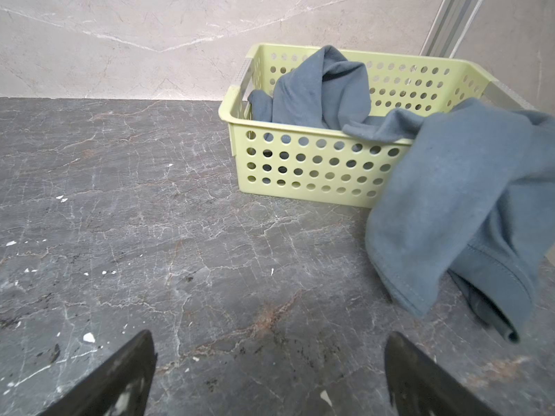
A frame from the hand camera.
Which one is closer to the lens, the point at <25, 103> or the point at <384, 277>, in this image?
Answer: The point at <384, 277>.
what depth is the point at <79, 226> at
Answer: 215 mm.
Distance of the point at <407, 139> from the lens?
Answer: 183 mm.
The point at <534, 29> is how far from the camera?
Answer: 284 mm.
